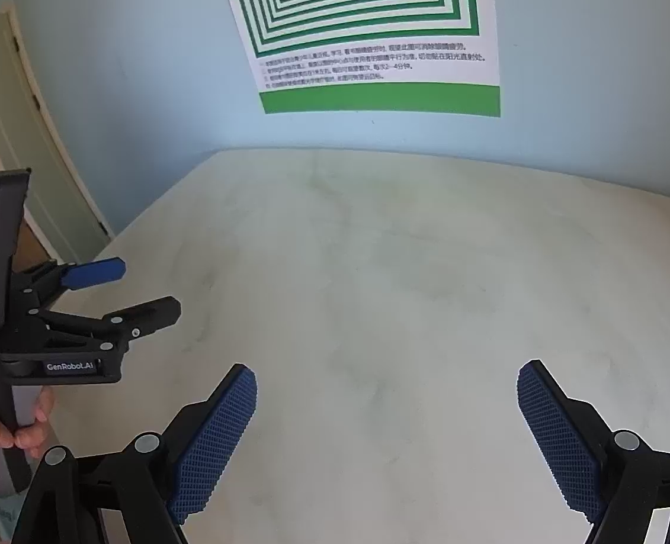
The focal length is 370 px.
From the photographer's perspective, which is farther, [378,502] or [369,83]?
[369,83]

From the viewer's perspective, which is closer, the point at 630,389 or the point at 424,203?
the point at 630,389

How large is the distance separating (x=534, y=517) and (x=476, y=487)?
0.05 m

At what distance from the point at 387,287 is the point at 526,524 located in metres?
0.27

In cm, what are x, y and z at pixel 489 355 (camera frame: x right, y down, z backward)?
(13.6, 7.5, -29.5)

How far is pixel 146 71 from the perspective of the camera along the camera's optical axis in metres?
0.83

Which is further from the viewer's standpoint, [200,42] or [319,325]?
[200,42]

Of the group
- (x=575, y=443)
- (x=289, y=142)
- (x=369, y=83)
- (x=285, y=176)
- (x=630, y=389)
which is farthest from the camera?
(x=289, y=142)

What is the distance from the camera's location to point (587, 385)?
24.0cm

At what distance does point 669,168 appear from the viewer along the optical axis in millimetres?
342

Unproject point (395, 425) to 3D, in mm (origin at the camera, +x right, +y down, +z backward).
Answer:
(47, 126, -275)

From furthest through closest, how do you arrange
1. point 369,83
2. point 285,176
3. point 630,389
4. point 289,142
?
point 289,142 → point 285,176 → point 369,83 → point 630,389

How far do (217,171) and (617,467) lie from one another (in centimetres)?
85.2

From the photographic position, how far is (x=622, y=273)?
1.002 ft

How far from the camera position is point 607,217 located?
1.214 ft

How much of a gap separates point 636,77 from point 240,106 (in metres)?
0.77

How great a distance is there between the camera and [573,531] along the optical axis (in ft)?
0.54

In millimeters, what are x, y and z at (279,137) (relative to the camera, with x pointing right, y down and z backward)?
(-129, -297, -757)

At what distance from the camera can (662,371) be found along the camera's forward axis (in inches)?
8.49

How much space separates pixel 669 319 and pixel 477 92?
1.351 ft

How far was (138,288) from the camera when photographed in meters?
0.53

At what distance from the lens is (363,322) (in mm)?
363

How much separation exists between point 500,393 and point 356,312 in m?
0.17
